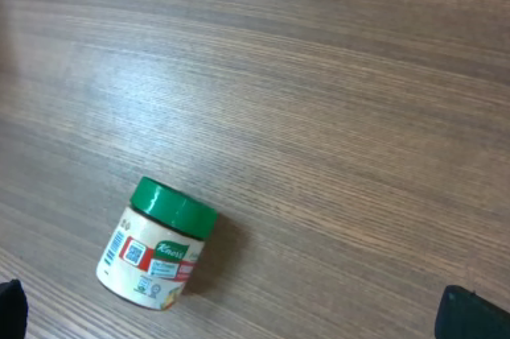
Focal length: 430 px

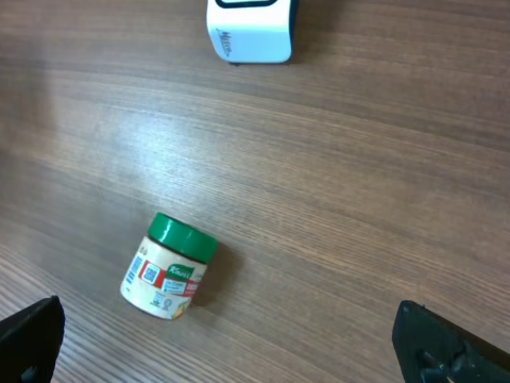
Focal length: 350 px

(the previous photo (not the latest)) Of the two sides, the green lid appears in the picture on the left.
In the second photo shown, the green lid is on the left.
